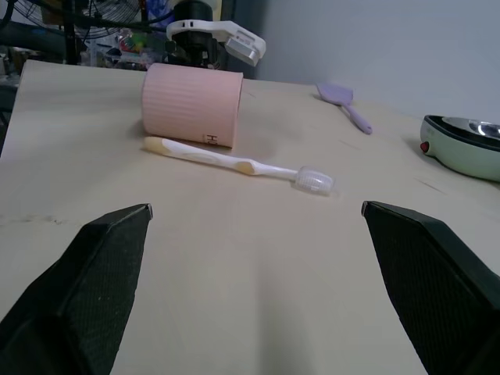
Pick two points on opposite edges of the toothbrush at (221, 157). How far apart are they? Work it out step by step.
True size ~ 18.3 cm
Edges: (145, 138), (332, 186)
Size in the image = sqrt((332 - 145)**2 + (186 - 138)**2) = 193 px
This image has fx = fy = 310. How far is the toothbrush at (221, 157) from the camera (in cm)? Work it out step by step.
Depth = focal length * true size / size in the image = 310 * 18.3 / 193 = 29.4 cm
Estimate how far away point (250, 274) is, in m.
0.18
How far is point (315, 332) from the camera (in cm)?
15.0
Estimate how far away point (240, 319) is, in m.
0.15
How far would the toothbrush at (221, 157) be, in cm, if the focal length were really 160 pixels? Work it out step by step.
Depth = focal length * true size / size in the image = 160 * 18.3 / 193 = 15.2 cm
